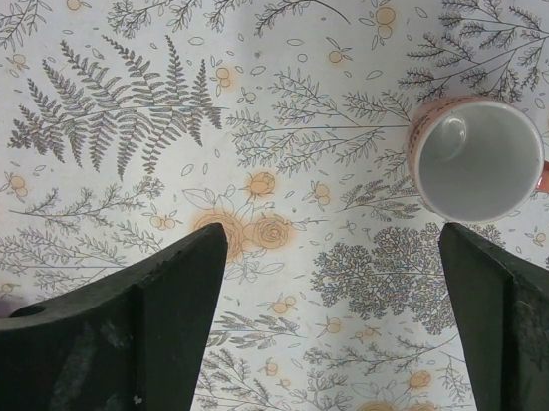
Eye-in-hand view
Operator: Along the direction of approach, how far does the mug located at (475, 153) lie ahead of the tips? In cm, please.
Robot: 12.1 cm
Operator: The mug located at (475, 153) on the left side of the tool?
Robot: no
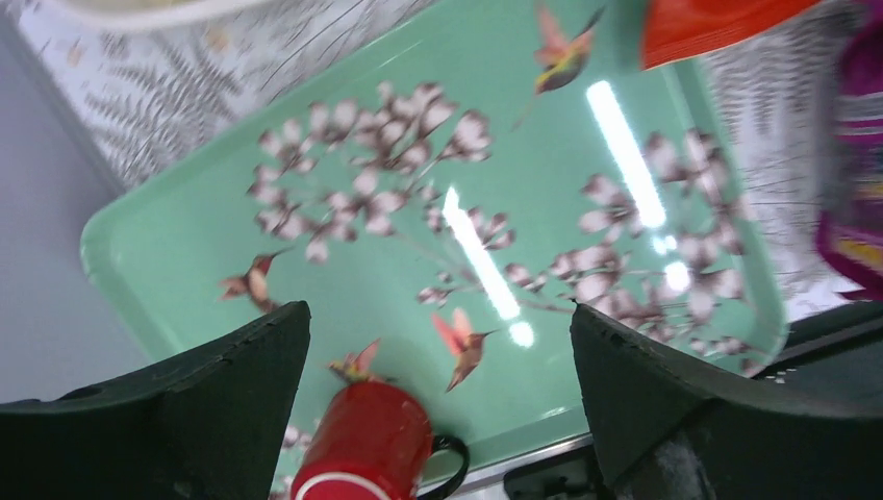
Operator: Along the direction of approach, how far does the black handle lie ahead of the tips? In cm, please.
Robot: 3.3 cm
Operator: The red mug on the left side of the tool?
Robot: yes
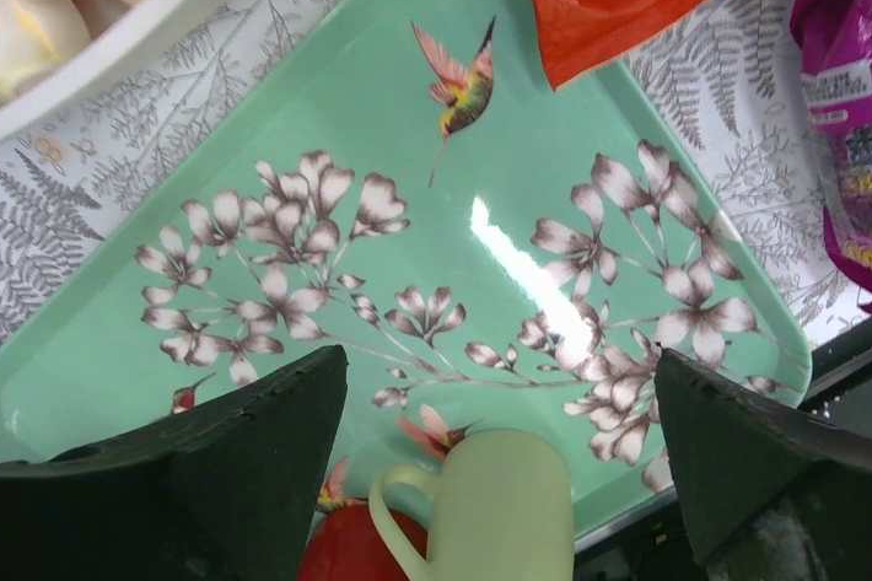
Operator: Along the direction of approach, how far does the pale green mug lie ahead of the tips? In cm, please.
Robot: 1.9 cm
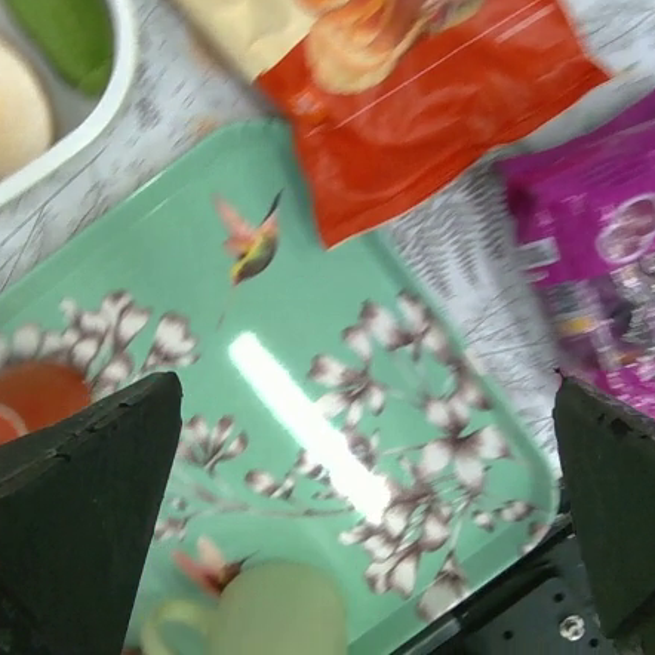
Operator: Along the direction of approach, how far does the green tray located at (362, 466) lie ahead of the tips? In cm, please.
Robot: 9.3 cm
